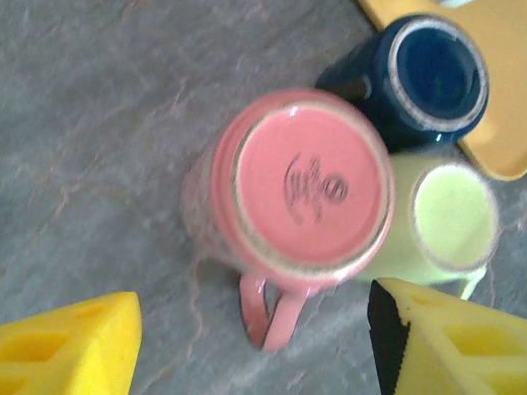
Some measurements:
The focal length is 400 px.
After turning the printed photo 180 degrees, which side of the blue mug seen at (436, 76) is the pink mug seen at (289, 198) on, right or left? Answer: Right
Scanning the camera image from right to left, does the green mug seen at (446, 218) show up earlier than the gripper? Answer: Yes
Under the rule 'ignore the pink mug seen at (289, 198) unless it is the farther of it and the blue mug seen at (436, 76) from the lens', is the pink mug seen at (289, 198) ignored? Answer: Yes
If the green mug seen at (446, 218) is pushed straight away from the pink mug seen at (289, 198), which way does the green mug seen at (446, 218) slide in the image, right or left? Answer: Right
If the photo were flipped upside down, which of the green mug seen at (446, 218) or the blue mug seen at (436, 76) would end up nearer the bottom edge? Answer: The blue mug
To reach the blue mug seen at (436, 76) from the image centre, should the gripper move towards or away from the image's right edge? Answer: Towards
